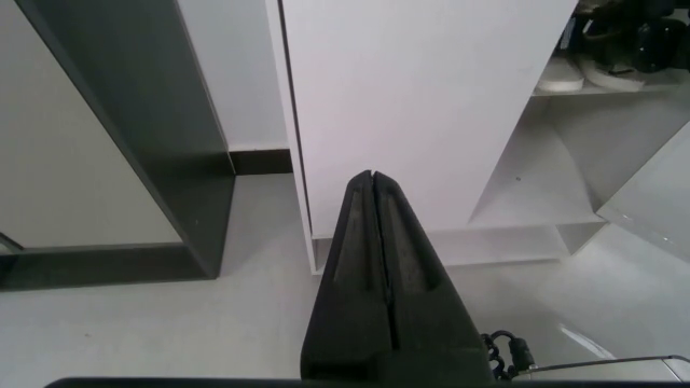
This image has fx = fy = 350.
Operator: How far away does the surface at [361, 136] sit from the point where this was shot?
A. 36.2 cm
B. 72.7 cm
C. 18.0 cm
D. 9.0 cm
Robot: A
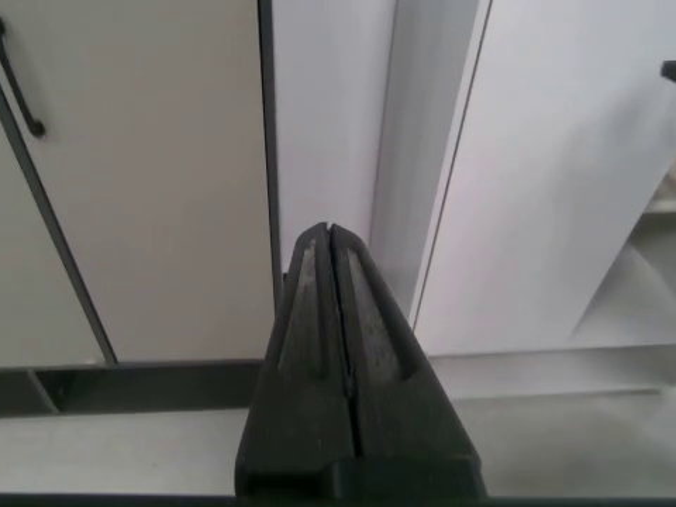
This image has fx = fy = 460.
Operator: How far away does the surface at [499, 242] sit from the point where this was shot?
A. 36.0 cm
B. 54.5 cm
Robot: B
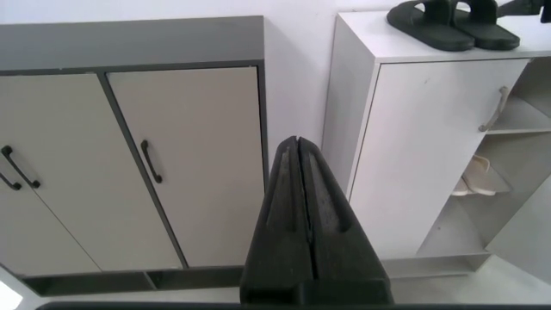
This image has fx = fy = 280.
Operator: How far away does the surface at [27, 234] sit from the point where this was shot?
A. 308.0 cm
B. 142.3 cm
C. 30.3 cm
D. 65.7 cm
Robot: D
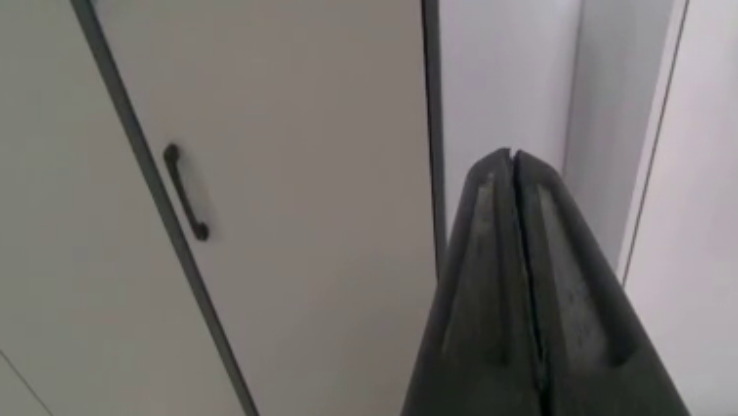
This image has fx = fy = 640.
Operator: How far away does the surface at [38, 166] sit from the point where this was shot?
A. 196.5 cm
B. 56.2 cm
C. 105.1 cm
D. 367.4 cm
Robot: B
